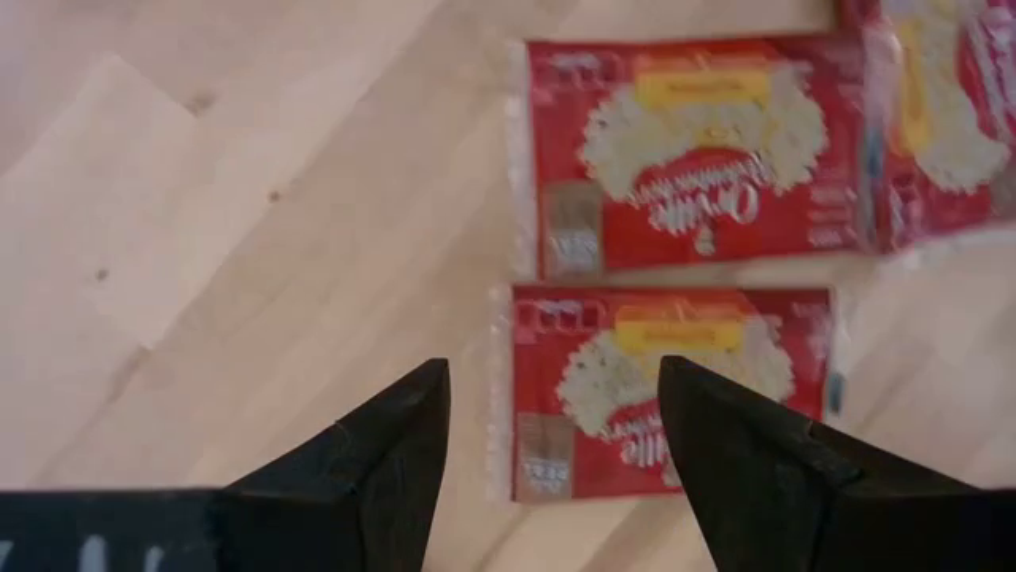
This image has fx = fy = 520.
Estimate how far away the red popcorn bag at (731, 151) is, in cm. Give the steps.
True span ≈ 16.6 cm
Edge pixels: (516, 160), (860, 146)
Apparent span = sqrt((860 - 516)^2 + (160 - 146)^2) = 344 px
Distance = focal length * true span / apparent span = 520 * 16.6 / 344 = 25.1 cm
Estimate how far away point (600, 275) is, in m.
0.243
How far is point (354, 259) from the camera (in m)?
0.239
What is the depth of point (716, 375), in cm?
9.2
